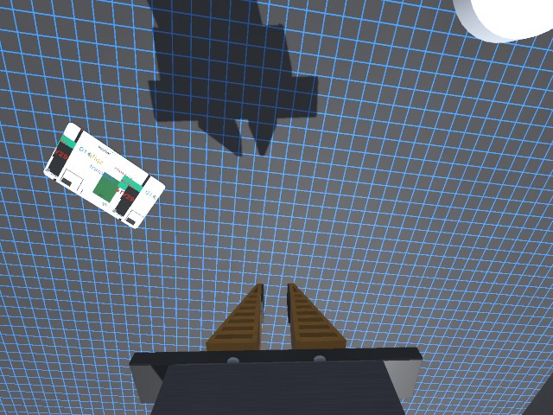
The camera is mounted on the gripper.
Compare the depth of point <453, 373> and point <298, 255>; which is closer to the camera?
point <298, 255>
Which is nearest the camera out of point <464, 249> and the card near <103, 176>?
the card near <103, 176>
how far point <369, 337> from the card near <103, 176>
32.1 cm
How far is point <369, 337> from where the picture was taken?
32.0 cm
